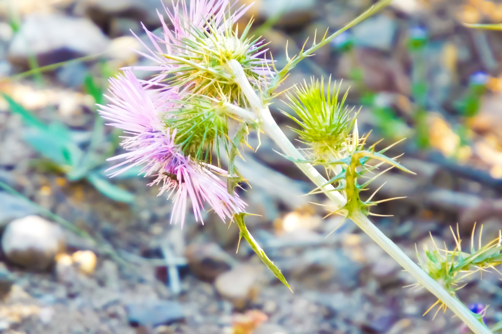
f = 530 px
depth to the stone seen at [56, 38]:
13in
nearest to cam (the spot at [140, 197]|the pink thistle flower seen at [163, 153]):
the pink thistle flower seen at [163, 153]
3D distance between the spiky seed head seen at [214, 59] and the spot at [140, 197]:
7in
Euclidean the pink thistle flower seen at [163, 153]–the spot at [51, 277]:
5in
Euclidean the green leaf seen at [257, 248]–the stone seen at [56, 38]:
11in
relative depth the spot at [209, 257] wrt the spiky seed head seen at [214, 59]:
5in
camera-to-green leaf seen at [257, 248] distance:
4in
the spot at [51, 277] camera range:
9in
